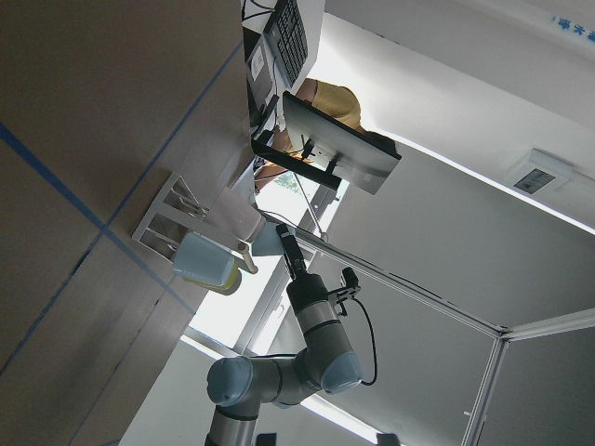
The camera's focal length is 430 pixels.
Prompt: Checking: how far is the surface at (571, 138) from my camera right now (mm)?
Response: 2215 millimetres.

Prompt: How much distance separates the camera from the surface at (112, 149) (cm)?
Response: 54.5 centimetres.

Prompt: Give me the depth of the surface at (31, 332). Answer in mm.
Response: 562 millimetres.

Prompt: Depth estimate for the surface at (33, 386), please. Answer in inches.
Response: 25.1 inches.

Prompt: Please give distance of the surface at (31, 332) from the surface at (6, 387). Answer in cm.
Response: 8.5 centimetres.

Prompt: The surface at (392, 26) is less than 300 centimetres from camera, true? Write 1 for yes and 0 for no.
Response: 1

